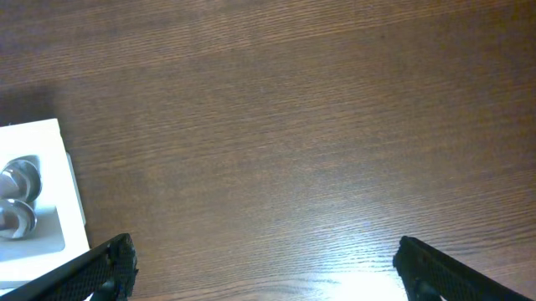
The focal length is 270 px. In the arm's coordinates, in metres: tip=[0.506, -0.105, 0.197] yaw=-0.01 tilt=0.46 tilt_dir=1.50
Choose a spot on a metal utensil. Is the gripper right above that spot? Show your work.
Metal utensil: at (18, 214)
Spot straight below the gripper: (260, 187)
Offset right in the picture ≈ -0.225 m
Offset up in the picture ≈ -0.021 m
Picture right, in the arm's axes = (cos(yaw), sin(yaw)) = (cos(-0.01), sin(-0.01)) = (1.000, -0.010)
Picture up, in the arm's axes = (-sin(yaw), cos(yaw)) = (0.010, 1.000)
Move = offset right × picture right + offset up × picture up = -0.225 × (1.000, -0.010) + (-0.021) × (0.010, 1.000) = (-0.225, -0.019) m
New position = tip + move = (0.506, -0.105) + (-0.225, -0.019) = (0.281, -0.124) m
Distance to move = √((-0.225)² + (-0.019)²) = 0.226 m
Lined up (within 0.02 m)? 0.226 ≥ 0.02, so no
